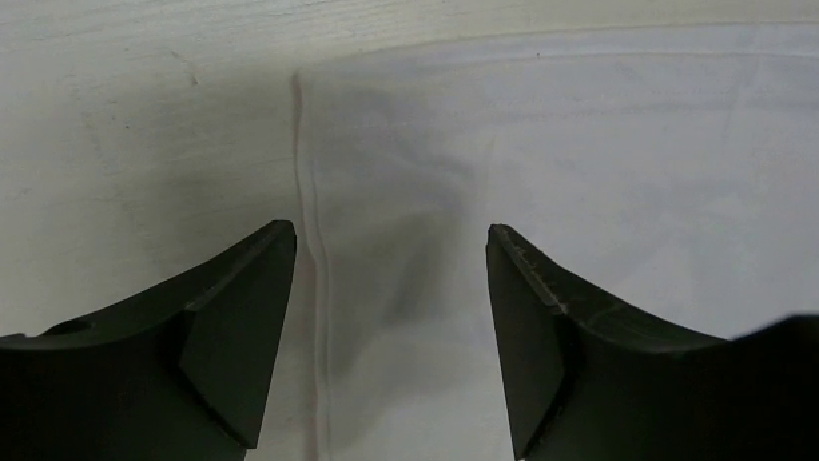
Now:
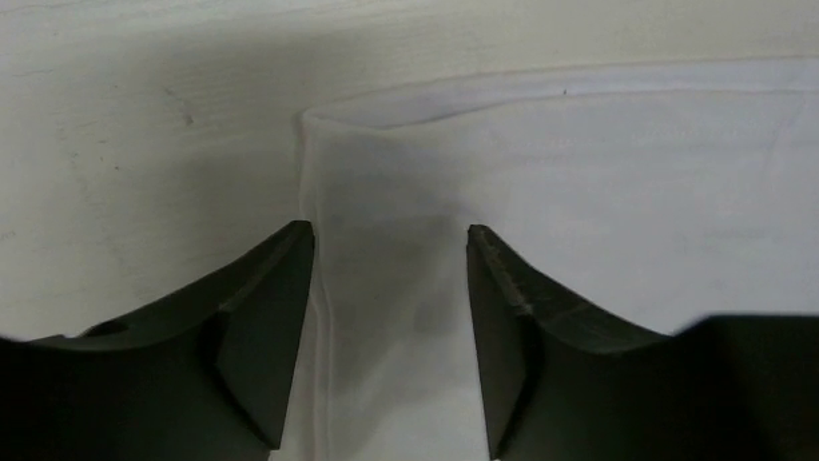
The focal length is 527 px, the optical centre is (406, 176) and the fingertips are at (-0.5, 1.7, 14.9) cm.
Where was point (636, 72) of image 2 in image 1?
[602, 36]
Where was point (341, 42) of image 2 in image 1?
[332, 9]
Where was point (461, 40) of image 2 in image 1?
[441, 7]
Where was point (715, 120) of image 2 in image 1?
[677, 81]
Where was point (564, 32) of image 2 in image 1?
out of view
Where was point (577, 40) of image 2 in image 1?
[547, 7]
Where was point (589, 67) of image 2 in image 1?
[559, 31]
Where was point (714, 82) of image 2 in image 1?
[674, 45]
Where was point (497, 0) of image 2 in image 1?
out of view
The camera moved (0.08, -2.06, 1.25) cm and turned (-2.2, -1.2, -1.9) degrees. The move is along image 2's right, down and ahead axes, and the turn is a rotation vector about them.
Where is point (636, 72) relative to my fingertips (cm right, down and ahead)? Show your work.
In image 1: (602, 36)
Lens distortion: small
With the camera's turn undone = (602, 36) rotated by (2.2, 1.2, 1.9) degrees = (622, 20)
Parallax in y = 20 - 72 = -52 px
Pixels from centre = 20 - 176 = -156 px
Depth = (focal length * move down - pixels from centre * move ahead) / parallax = (527 * (-2.06) - (-156) * 1.25) / (-52) = (-1085.62 - (-195)) / (-52) = -890.62 / (-52) = 17.1 cm
Right of the camera = (x - centre x) * depth / focal length = (636 - 406) * 17.1 / 527 = 7.5 cm
Down from the camera = (y - centre y) * depth / focal length = (72 - 176) * 17.1 / 527 = -3.4 cm
From the fingertips = (right, down, depth) - fingertips = (7.5, -3.4, 17.1) - (-0.5, 1.7, 14.9) = (8.0, -5.1, 2.2) cm
Between the fingers? no
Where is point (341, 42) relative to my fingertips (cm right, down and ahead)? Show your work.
In image 1: (332, 9)
Lens distortion: small
With the camera's turn undone = (332, 9) rotated by (2.2, 1.2, 1.9) degrees = (348, -15)
Parallax in y = -15 - 42 = -57 px
Pixels from centre = -15 - 176 = -191 px
Depth = (focal length * move down - pixels from centre * move ahead) / parallax = (527 * (-2.06) - (-191) * 1.25) / (-57) = (-1085.62 - (-238.75)) / (-57) = -846.87 / (-57) = 14.9 cm
Right of the camera = (x - centre x) * depth / focal length = (341 - 406) * 14.9 / 527 = -1.8 cm
Down from the camera = (y - centre y) * depth / focal length = (42 - 176) * 14.9 / 527 = -3.8 cm
From the fingertips = (right, down, depth) - fingertips = (-1.8, -3.8, 14.9) - (-0.5, 1.7, 14.9) = (-1.3, -5.5, 0.0) cm
Between the fingers? no
